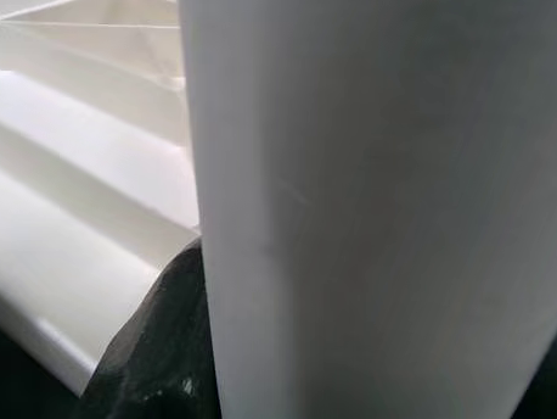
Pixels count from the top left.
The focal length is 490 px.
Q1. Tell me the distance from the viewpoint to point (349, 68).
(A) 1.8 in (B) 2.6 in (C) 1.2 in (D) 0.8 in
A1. A

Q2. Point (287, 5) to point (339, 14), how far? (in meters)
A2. 0.005 m.

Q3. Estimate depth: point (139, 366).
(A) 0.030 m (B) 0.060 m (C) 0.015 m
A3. B

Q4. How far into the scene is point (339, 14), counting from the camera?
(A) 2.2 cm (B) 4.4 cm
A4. B

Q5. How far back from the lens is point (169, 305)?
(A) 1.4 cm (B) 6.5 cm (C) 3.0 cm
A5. B

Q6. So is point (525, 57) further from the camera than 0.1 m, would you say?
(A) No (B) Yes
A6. A

